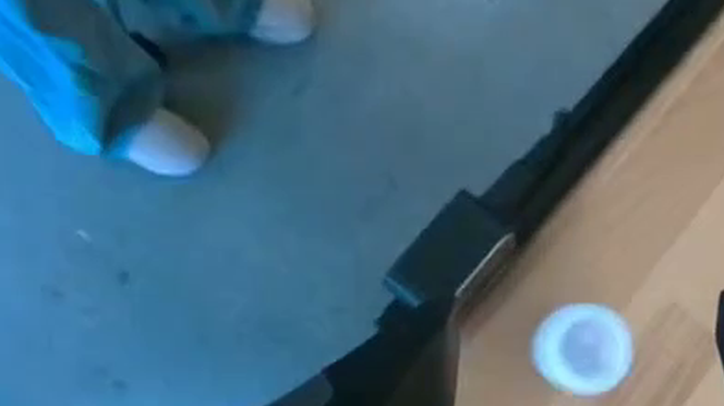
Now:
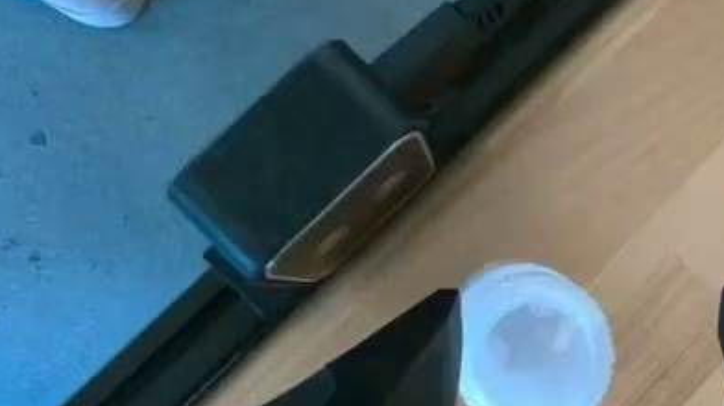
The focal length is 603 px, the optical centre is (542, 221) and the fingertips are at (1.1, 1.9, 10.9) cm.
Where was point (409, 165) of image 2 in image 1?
[504, 253]
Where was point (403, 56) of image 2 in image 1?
[497, 193]
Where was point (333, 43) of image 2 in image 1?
[462, 192]
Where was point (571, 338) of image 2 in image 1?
[608, 338]
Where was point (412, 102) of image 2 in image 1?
[506, 219]
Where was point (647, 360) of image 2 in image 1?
[660, 367]
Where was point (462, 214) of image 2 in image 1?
[532, 281]
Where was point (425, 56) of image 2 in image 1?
[509, 192]
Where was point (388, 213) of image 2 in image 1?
[489, 283]
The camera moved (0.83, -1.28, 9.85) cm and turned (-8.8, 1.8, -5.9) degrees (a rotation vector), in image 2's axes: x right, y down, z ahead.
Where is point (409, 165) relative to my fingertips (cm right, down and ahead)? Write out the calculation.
Same point in image 1: (504, 253)
Lens distortion: small
With the camera's turn undone = (504, 253) rotated by (8.8, -1.8, 5.9) degrees = (486, 155)
Disparity in x = 486 - 409 = 77 px
Pixels from centre = 486 - 542 = -56 px
Depth = (focal length · move right - pixels from centre · move ahead) / disparity = (603 · 0.83 - (-56) · 9.85) / 77 = (500.49 - (-551.6)) / 77 = 1052.09 / 77 = 13.7 cm
Right of the camera = (x - centre x) · depth / focal length = (409 - 542) · 13.7 / 603 = -3.0 cm
Down from the camera = (y - centre y) · depth / focal length = (165 - 221) · 13.7 / 603 = -1.3 cm
Offset = (right, down, depth) - fingertips = (-3.0, -1.3, 13.7) - (1.1, 1.9, 10.9) = (-4.1, -3.2, 2.8) cm
Between the fingers? no
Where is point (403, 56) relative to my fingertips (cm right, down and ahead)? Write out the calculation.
Same point in image 1: (497, 193)
Lens distortion: small
With the camera's turn undone = (497, 193) rotated by (8.8, -1.8, 5.9) degrees = (485, 93)
Disparity in x = 485 - 403 = 82 px
Pixels from centre = 485 - 542 = -57 px
Depth = (focal length · move right - pixels from centre · move ahead) / disparity = (603 · 0.83 - (-57) · 9.85) / 82 = (500.49 - (-561.45)) / 82 = 1061.94 / 82 = 13.0 cm
Right of the camera = (x - centre x) · depth / focal length = (403 - 542) · 13.0 / 603 = -3.0 cm
Down from the camera = (y - centre y) · depth / focal length = (56 - 221) · 13.0 / 603 = -3.6 cm
Offset = (right, down, depth) - fingertips = (-3.0, -3.6, 13.0) - (1.1, 1.9, 10.9) = (-4.1, -5.5, 2.1) cm
Between the fingers? no
